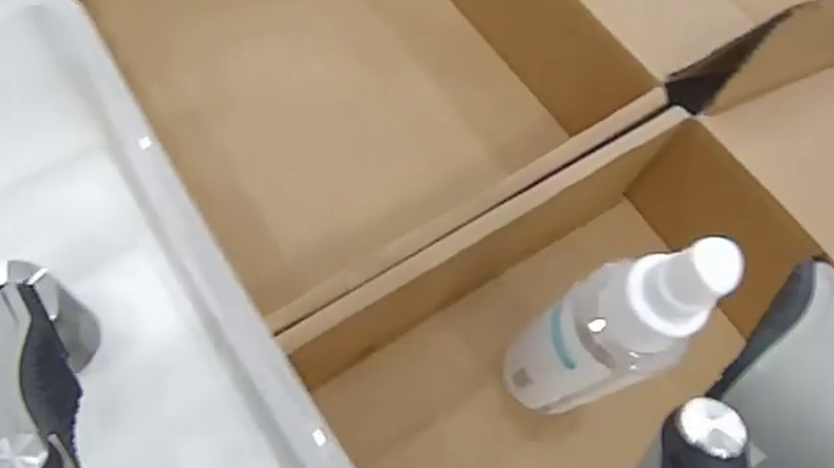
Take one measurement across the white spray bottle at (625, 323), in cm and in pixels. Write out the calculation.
Physical size: about 4.0 cm
Endpoints: (601, 266), (648, 378)
Size in pixels = sqrt((648 - 601)^2 + (378 - 266)^2) = 121 px
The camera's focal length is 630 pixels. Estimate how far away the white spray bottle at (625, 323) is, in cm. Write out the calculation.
Depth = focal length * physical size / size in pixels = 630 * 4.0 / 121 = 20.8 cm
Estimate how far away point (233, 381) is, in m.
0.28
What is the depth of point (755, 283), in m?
0.28
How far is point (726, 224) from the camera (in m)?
0.28
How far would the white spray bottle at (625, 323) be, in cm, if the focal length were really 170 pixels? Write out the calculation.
Depth = focal length * physical size / size in pixels = 170 * 4.0 / 121 = 5.6 cm
